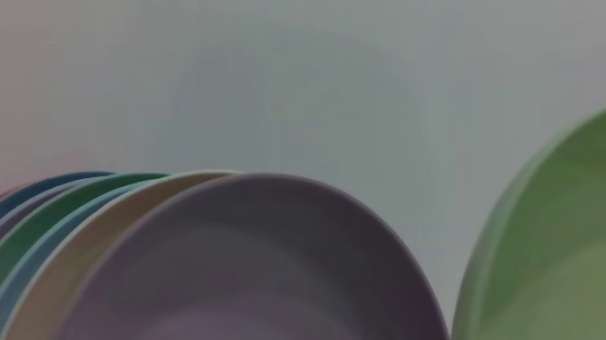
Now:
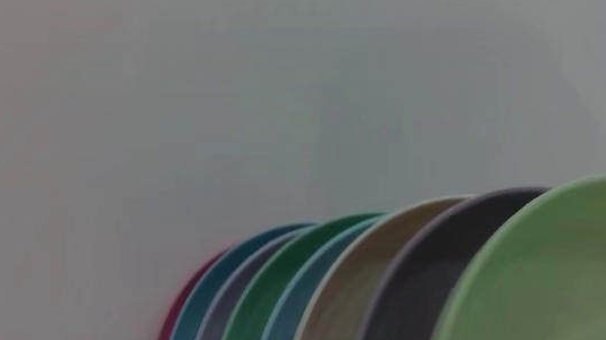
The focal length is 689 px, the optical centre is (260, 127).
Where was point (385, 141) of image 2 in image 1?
[232, 128]
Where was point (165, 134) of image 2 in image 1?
[14, 53]
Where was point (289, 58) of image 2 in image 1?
[165, 21]
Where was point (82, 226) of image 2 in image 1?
out of view
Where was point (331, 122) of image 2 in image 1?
[187, 95]
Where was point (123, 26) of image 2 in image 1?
out of view
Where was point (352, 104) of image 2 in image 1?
[212, 84]
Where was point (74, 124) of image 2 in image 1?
out of view
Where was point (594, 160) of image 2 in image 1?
[416, 204]
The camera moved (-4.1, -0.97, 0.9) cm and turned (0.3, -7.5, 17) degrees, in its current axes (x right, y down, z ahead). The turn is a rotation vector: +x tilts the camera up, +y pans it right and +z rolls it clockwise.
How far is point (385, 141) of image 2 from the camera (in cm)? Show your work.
Same point in image 1: (232, 128)
Lens distortion: small
With the camera's turn undone = (232, 128) rotated by (-0.3, 7.5, -17) degrees = (323, 126)
Disparity in x = 323 - 385 = -62 px
Pixels from centre = 323 - 260 = 63 px
Depth = (focal length * move right - pixels from centre * move ahead) / disparity = (689 * (-4.1) - 63 * 0.9) / (-62) = (-2824.9 - 56.7) / (-62) = -2881.6 / (-62) = 46.5 cm
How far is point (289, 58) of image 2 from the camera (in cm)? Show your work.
Same point in image 1: (165, 21)
Lens distortion: small
With the camera's turn undone = (165, 21) rotated by (-0.3, 7.5, -17) degrees = (229, 45)
Disparity in x = 229 - 289 = -60 px
Pixels from centre = 229 - 260 = -31 px
Depth = (focal length * move right - pixels from centre * move ahead) / disparity = (689 * (-4.1) - (-31) * 0.9) / (-60) = (-2824.9 - (-27.9)) / (-60) = -2797 / (-60) = 46.6 cm
